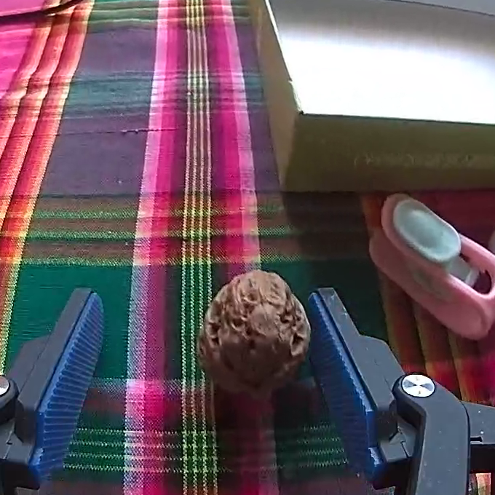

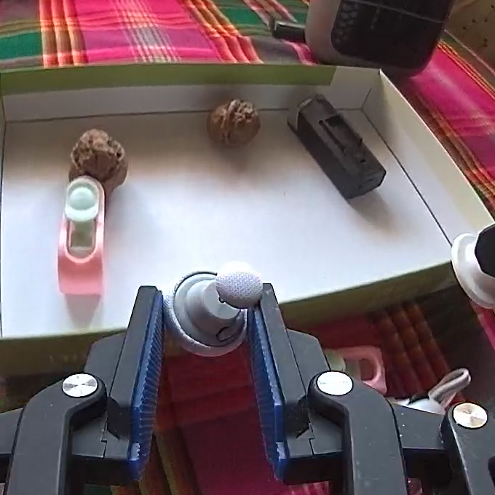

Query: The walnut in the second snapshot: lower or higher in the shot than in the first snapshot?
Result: higher
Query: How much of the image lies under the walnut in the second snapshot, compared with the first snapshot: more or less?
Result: more
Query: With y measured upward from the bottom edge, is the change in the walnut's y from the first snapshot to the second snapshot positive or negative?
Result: positive
